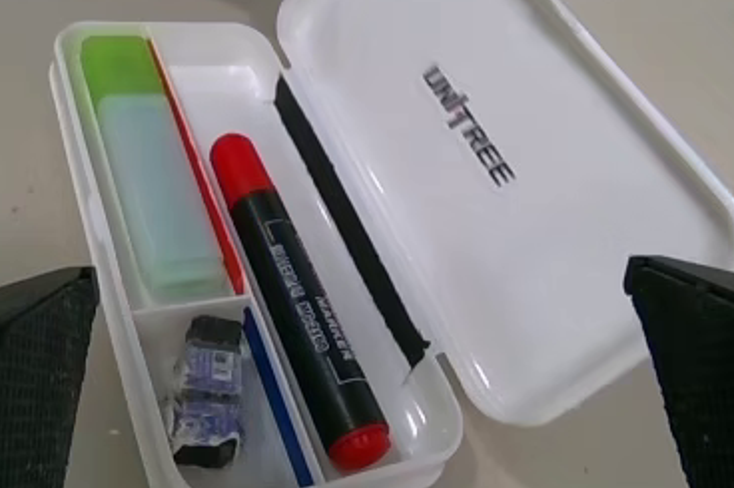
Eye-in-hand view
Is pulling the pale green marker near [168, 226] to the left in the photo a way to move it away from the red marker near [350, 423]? yes
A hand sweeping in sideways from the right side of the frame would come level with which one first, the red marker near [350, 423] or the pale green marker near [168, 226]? the red marker
